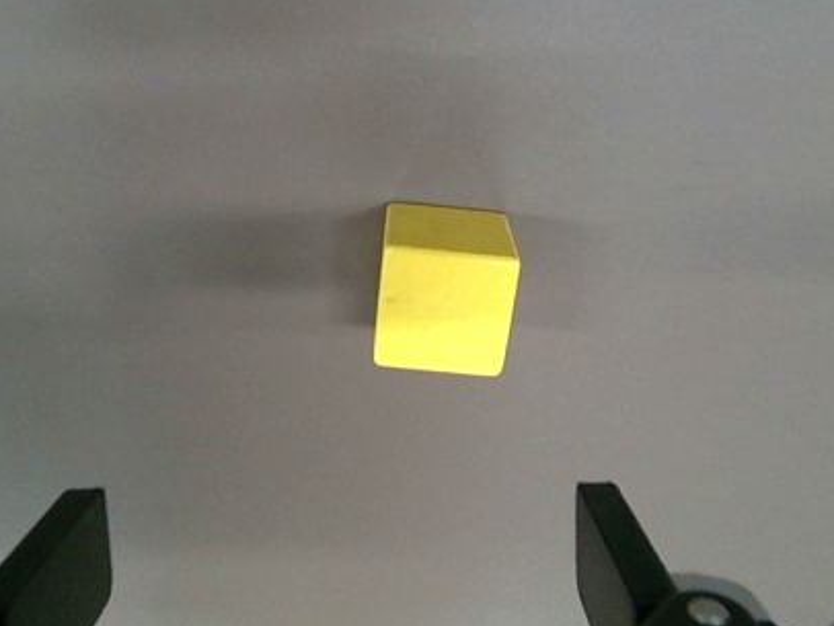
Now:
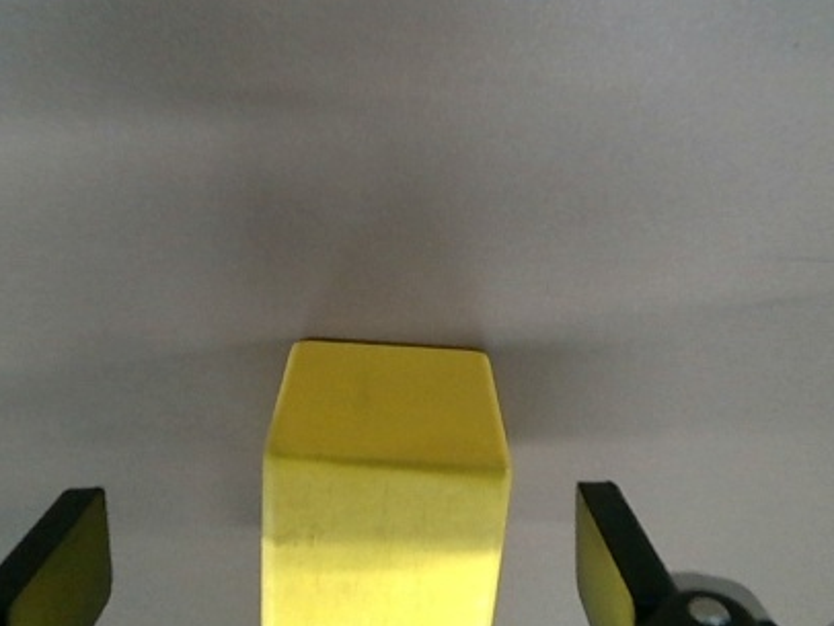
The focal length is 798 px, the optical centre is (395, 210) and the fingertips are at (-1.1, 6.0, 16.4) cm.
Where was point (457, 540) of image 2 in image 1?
[487, 304]
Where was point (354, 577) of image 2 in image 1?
[429, 323]
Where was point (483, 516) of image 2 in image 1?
[504, 287]
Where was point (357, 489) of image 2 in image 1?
[435, 270]
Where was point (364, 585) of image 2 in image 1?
[434, 328]
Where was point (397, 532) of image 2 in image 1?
[455, 297]
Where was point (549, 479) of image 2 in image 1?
[540, 299]
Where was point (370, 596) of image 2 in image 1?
[437, 335]
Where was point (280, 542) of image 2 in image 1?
[389, 300]
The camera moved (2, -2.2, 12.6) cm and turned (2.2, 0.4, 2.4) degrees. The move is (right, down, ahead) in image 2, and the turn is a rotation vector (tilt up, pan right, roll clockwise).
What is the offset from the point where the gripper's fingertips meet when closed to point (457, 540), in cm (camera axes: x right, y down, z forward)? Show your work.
Same point in image 1: (487, 304)
Lens distortion: small
Corrected for the turn = (487, 304) rotated by (-2.2, -0.4, -2.4) degrees = (486, 331)
Parallax in y = 331 - 540 = -209 px
Pixels from centre = 331 - 210 = 121 px
Depth = (focal length × move down - pixels from centre × move ahead) / parallax = (798 × (-2.2) - 121 × 12.6) / (-209) = (-1755.6 - 1524.6) / (-209) = -3280.2 / (-209) = 15.7 cm
Right of the camera = (x - centre x) × depth / focal length = (457 - 395) × 15.7 / 798 = 1.2 cm
Down from the camera = (y - centre y) × depth / focal length = (540 - 210) × 15.7 / 798 = 6.5 cm
Offset = (right, down, depth) - fingertips = (1.2, 6.5, 15.7) - (-1.1, 6.0, 16.4) = (2.3, 0.5, -0.7) cm
Between the fingers? maybe
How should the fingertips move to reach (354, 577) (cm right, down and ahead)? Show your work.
Same point in image 1: (429, 323)
Lens distortion: small
Corrected for the turn = (429, 323) rotated by (-2.2, -0.4, -2.4) degrees = (429, 353)
Parallax in y = 353 - 577 = -224 px
Pixels from centre = 353 - 210 = 143 px
Depth = (focal length × move down - pixels from centre × move ahead) / parallax = (798 × (-2.2) - 143 × 12.6) / (-224) = (-1755.6 - 1801.8) / (-224) = -3557.4 / (-224) = 15.9 cm
Right of the camera = (x - centre x) × depth / focal length = (354 - 395) × 15.9 / 798 = -0.8 cm
Down from the camera = (y - centre y) × depth / focal length = (577 - 210) × 15.9 / 798 = 7.3 cm
Offset = (right, down, depth) - fingertips = (-0.8, 7.3, 15.9) - (-1.1, 6.0, 16.4) = (0.3, 1.3, -0.5) cm
Between the fingers? maybe
